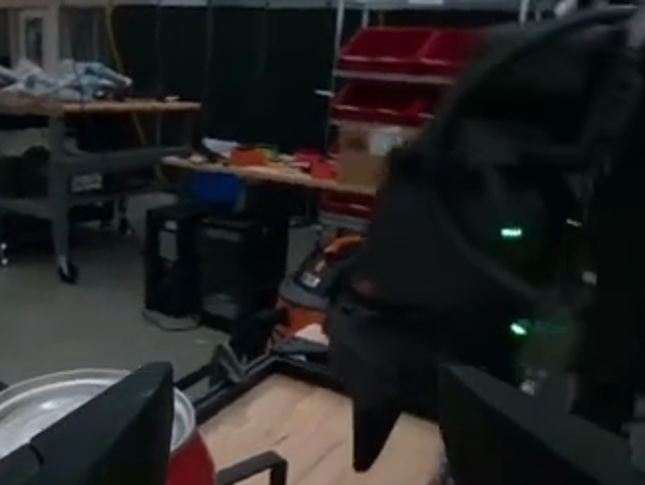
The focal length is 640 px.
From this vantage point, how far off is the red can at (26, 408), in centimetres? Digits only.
16.7
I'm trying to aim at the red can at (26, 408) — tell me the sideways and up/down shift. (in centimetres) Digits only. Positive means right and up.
-6.9, -3.2
